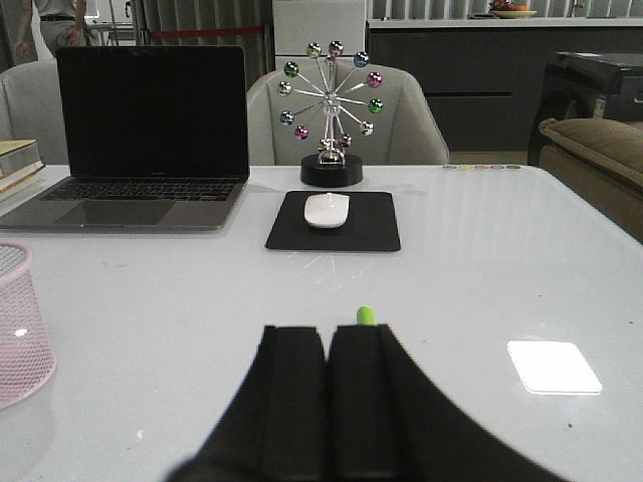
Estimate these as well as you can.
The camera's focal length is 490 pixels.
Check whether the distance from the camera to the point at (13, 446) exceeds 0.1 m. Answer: Yep
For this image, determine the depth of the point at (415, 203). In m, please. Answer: Around 0.727 m
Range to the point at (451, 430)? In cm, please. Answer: Around 7.8 cm
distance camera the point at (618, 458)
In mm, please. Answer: Around 305 mm
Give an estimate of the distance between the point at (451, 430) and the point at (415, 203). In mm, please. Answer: Around 662 mm
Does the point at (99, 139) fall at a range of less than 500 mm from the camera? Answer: Nope
